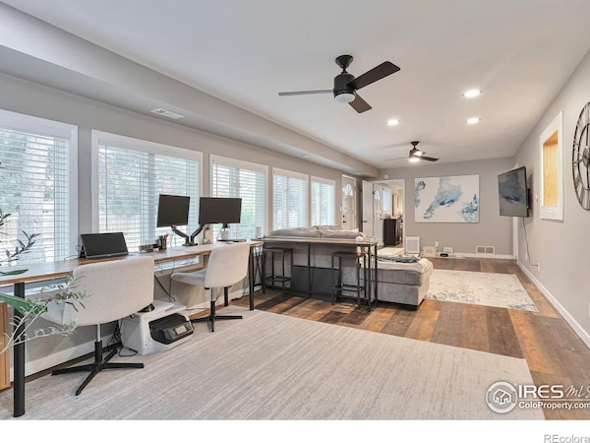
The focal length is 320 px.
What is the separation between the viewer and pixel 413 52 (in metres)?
2.70

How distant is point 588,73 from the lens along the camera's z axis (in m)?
2.74

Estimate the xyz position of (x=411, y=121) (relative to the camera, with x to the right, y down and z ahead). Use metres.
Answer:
(1.68, -1.44, 4.66)

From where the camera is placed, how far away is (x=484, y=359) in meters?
2.59

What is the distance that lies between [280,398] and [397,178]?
7938 millimetres

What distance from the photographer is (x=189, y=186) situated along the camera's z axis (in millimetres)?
3992

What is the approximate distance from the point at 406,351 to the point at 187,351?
188cm

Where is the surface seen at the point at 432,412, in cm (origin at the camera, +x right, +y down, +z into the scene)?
(82, 114, 192)

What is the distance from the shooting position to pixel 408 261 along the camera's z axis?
13.4 ft

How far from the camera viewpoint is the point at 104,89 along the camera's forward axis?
9.04 feet

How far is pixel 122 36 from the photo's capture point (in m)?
2.45

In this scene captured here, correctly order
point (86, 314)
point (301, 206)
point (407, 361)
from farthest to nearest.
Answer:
point (301, 206) → point (407, 361) → point (86, 314)

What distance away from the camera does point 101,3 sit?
2.06m

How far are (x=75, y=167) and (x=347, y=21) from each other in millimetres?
2581

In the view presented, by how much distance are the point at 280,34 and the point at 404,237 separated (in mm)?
7517

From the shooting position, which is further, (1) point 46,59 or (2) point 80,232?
(2) point 80,232

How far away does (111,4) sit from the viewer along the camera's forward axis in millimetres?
2073

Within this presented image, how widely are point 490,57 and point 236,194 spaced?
3.35 meters

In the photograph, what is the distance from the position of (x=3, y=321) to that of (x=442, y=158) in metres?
8.21

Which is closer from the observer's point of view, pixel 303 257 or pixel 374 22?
pixel 374 22

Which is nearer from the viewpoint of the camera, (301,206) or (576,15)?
(576,15)

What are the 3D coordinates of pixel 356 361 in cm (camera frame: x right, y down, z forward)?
(49, 112, 258)

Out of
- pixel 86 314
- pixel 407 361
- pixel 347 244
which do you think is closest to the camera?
pixel 86 314
